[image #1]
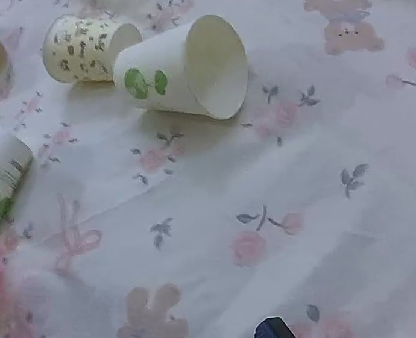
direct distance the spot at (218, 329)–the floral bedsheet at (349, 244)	0.09 m
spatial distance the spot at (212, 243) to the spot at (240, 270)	0.03 m
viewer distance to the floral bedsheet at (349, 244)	0.20 m
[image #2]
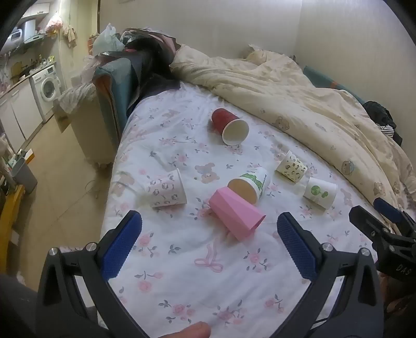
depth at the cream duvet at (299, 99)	0.69 m
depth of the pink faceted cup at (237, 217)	0.25 m
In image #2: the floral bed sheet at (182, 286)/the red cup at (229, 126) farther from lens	The red cup
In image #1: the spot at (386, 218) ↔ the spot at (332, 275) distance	0.04 m
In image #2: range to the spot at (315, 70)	1.09 m
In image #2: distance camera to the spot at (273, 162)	0.44 m
